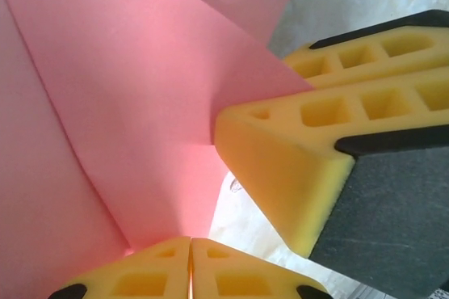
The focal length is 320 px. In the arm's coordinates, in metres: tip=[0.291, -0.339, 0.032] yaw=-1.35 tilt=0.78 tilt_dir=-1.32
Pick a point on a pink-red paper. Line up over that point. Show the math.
Pink-red paper: pixel (73, 137)
Where the gripper would land: (155, 224)
Offset right in the picture ≈ -0.022 m
Offset up in the picture ≈ 0.038 m
Picture right, in the arm's axes = (cos(yaw), sin(yaw)) = (cos(-1.35), sin(-1.35)) = (0.219, -0.976)
Picture up, in the arm's axes = (-sin(yaw), cos(yaw)) = (0.976, 0.219)
Move = offset right * picture right + offset up * picture up = -0.022 * (0.219, -0.976) + 0.038 * (0.976, 0.219) = (0.032, 0.030) m
Goal = tip + move = (0.291, -0.339) + (0.032, 0.030) = (0.323, -0.309) m
Distance to move = sqrt(0.032^2 + 0.030^2) = 0.044 m
Lined up to begin with (within 0.02 m)? 0.044 >= 0.02, so no
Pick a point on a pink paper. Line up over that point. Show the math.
Pink paper: pixel (140, 64)
Where the gripper would land: (155, 224)
Offset right in the picture ≈ -0.002 m
Offset up in the picture ≈ 0.053 m
Picture right, in the arm's axes = (cos(yaw), sin(yaw)) = (cos(-1.35), sin(-1.35)) = (0.219, -0.976)
Picture up, in the arm's axes = (-sin(yaw), cos(yaw)) = (0.976, 0.219)
Move = offset right * picture right + offset up * picture up = -0.002 * (0.219, -0.976) + 0.053 * (0.976, 0.219) = (0.051, 0.014) m
Goal = tip + move = (0.291, -0.339) + (0.051, 0.014) = (0.342, -0.325) m
Distance to move = sqrt(0.051^2 + 0.014^2) = 0.053 m
Lined up to begin with (within 0.02 m)? 0.053 >= 0.02, so no
